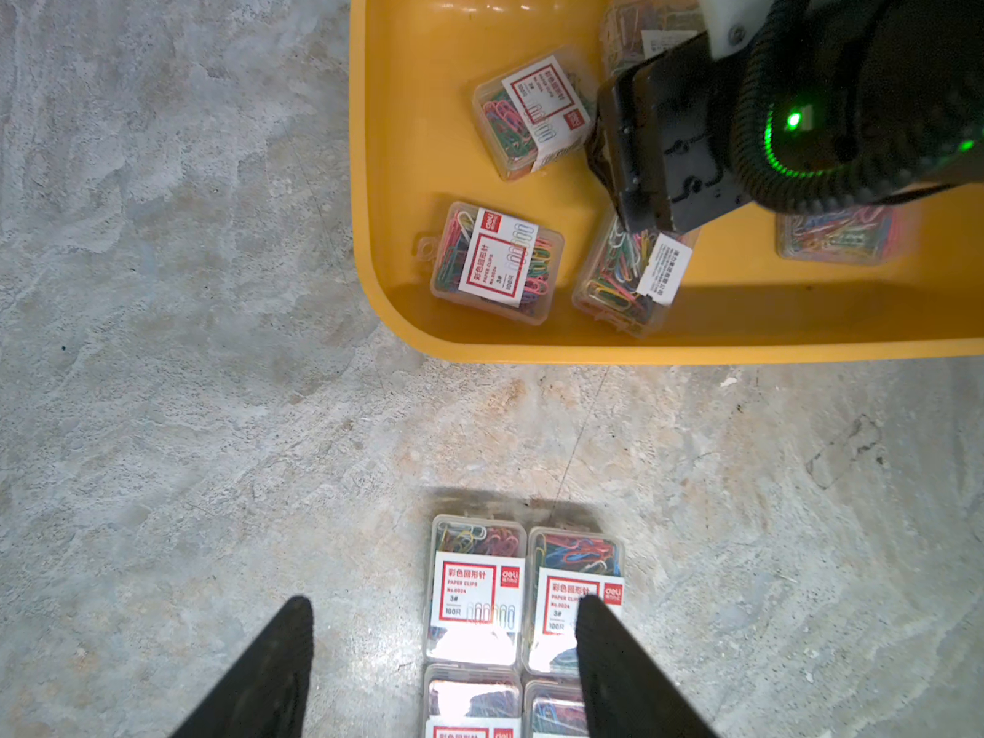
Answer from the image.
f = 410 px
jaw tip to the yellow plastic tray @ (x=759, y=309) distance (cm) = 28.0
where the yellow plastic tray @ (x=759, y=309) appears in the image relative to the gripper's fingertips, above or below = above
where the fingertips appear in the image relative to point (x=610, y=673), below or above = above
